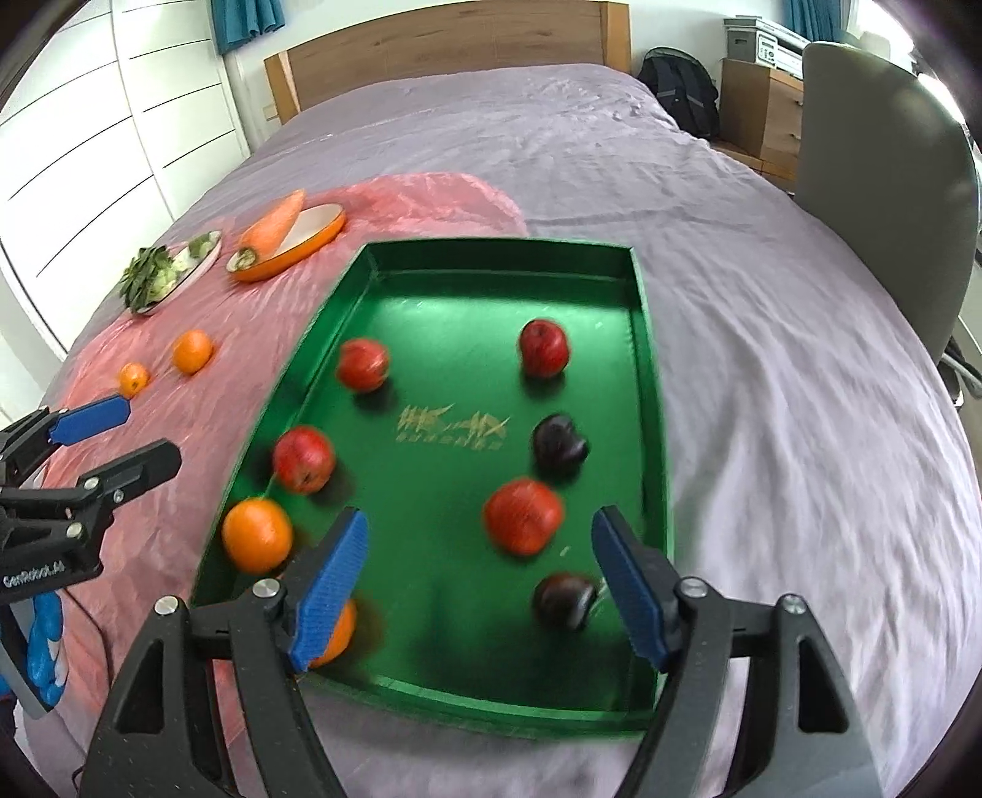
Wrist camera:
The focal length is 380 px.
Would a leftward swipe starting at the orange near x=257, y=530, as seen by the camera, head toward the reddish fruit near x=523, y=514?
no
Would the left-right distance between the dark fruit near x=564, y=596 and the orange near x=257, y=530 start shrinking if the dark fruit near x=564, y=596 rolled toward the right of the picture?
no
